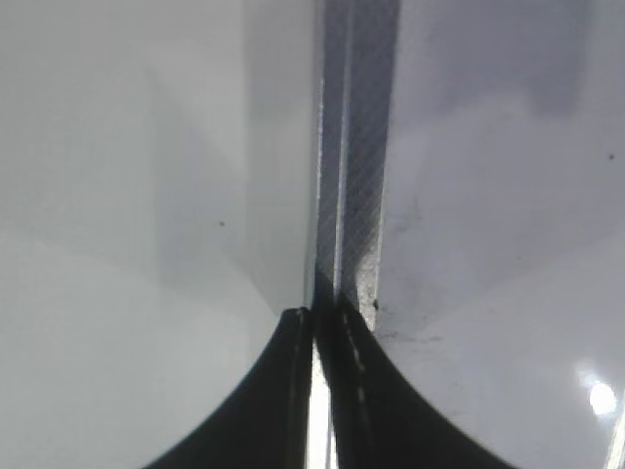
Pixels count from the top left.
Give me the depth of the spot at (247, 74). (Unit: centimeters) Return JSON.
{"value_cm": 10.6}
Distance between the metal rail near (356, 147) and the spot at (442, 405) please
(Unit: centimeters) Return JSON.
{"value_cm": 7.6}
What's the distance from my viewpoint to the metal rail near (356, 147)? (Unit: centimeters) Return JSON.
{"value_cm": 10.9}
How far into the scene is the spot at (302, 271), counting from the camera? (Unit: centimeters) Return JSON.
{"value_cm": 12.1}
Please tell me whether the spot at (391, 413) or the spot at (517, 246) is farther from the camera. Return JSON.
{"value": "spot at (517, 246)"}
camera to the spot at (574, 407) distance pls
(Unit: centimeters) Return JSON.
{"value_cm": 13.6}
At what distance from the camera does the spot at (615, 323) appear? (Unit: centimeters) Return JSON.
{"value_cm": 12.9}
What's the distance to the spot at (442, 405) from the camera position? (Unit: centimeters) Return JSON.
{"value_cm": 13.3}
